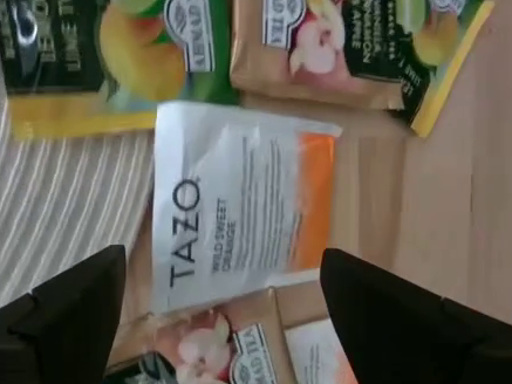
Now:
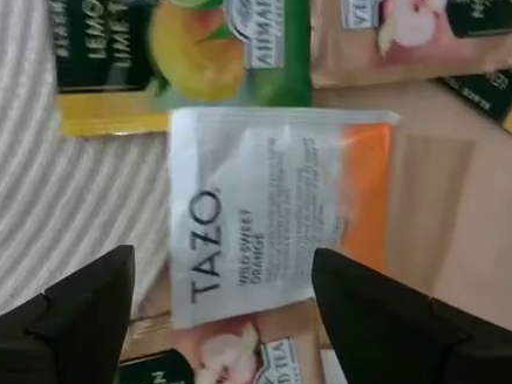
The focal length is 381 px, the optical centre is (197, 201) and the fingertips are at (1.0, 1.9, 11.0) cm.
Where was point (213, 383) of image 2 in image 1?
[193, 376]
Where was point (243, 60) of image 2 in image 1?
[182, 63]
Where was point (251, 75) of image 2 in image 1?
[190, 77]
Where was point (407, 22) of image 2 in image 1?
[313, 53]
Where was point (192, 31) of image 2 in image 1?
[138, 35]
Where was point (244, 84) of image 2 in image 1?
[185, 86]
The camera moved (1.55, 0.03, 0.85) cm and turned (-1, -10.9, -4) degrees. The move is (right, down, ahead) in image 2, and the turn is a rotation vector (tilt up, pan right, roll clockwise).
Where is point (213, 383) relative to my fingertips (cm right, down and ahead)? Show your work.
In image 1: (193, 376)
Lens distortion: small
With the camera's turn undone = (193, 376) rotated by (1, 10.9, 4) degrees = (254, 372)
Parallax in x = 254 - 213 = 41 px
Pixels from centre = 254 - 197 = 57 px
Depth = (focal length * move right - pixels from centre * move ahead) / parallax = (381 * 1.55 - 57 * 0.85) / 41 = (590.55 - 48.45) / 41 = 542.1 / 41 = 13.2 cm
Right of the camera = (x - centre x) * depth / focal length = (213 - 197) * 13.2 / 381 = 0.6 cm
Down from the camera = (y - centre y) * depth / focal length = (383 - 201) * 13.2 / 381 = 6.3 cm
From the fingertips = (right, down, depth) - fingertips = (0.6, 6.3, 13.2) - (1.0, 1.9, 11.0) = (-0.4, 4.4, 2.2) cm
Would the fingertips close on that exact spot? no
